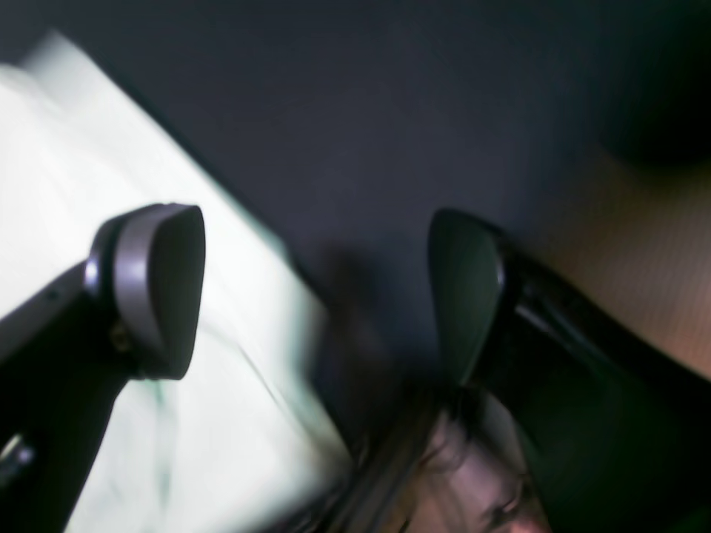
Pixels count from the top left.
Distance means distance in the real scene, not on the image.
<question>If I drew a straight line from pixel <355, 310> to pixel <473, 167>, how long would it be? Answer in a sentence.</question>
<answer>The segment joining pixel <355, 310> and pixel <473, 167> has a length of 72 millimeters.</answer>
<question>How much farther off is pixel <179, 149> than pixel <473, 167>? Answer in a sentence.</question>
<answer>The depth of pixel <179, 149> exceeds that of pixel <473, 167> by 42 millimeters.</answer>
<question>If I'm looking through this camera, how far away is pixel <249, 137>? Answer in a sentence.</question>
<answer>The distance from the camera to pixel <249, 137> is 181 millimeters.</answer>
<question>What's the z-distance of pixel <436, 156> from the camera? Answer in a sentence.</question>
<answer>Relative to the camera, pixel <436, 156> sits at a depth of 156 millimeters.</answer>
<question>Estimate the true distance between pixel <249, 137> and pixel <179, 149>. Answer in a sentence.</question>
<answer>The distance from pixel <249, 137> to pixel <179, 149> is 44 millimeters.</answer>
<question>What depth would a depth sensor at the camera report for pixel <155, 78>? Answer in a sentence.</question>
<answer>In this image, the depth of pixel <155, 78> is roughly 197 millimeters.</answer>
<question>Compute the depth of pixel <355, 310> in camera coordinates. Answer in a sentence.</question>
<answer>The distance between the lens and pixel <355, 310> is 174 millimeters.</answer>
